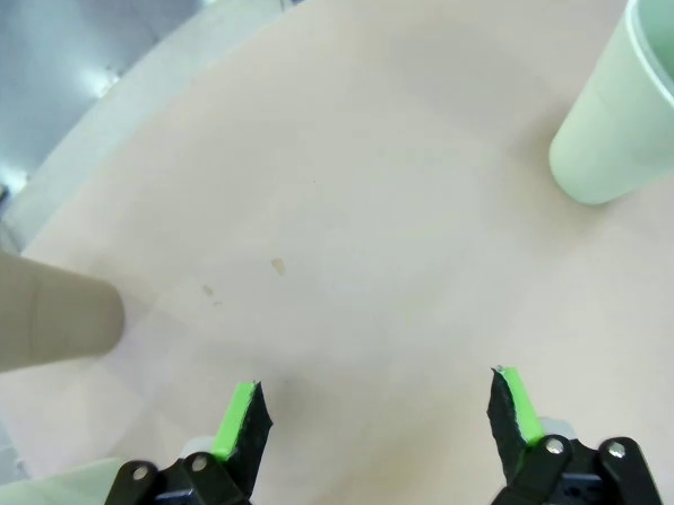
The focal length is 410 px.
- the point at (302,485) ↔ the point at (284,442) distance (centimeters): 3.7
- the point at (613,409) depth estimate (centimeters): 25.0
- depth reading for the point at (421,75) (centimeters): 31.1
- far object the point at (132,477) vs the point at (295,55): point at (295,55)
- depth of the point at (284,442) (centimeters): 28.2
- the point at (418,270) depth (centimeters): 28.8
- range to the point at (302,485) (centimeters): 27.5
